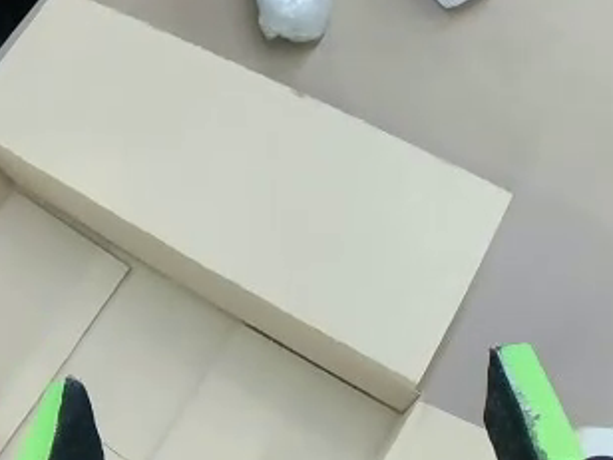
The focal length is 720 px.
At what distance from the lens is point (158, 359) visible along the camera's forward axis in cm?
48.6

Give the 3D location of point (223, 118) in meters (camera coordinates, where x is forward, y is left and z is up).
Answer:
(0.428, 0.049, 0.067)

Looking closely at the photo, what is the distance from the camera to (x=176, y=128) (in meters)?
0.428

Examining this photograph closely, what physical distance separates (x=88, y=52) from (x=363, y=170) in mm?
198

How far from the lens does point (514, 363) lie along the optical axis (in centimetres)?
13.1

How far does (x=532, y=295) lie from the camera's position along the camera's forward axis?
492 mm

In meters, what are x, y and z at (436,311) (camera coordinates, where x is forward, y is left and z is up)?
(0.382, -0.070, -0.044)

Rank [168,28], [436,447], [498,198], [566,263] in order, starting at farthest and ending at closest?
1. [168,28]
2. [566,263]
3. [498,198]
4. [436,447]

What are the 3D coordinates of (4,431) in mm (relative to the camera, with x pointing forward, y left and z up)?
(473, 213, -148)

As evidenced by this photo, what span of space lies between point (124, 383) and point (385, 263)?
20.9 cm

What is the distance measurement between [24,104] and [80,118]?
0.144 feet

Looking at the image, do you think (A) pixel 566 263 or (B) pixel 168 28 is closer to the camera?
(A) pixel 566 263

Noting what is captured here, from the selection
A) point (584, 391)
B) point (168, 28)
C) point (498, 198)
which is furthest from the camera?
point (168, 28)

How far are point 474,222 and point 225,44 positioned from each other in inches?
11.19

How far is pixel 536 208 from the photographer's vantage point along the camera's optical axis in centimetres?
51.4

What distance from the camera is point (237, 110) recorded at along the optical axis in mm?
428

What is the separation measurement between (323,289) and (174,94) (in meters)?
0.154

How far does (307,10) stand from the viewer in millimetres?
525

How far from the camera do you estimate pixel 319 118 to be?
1.388 feet

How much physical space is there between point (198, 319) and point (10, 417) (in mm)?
155

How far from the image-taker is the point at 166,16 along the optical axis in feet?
1.947

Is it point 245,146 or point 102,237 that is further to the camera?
point 102,237

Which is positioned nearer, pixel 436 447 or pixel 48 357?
pixel 436 447
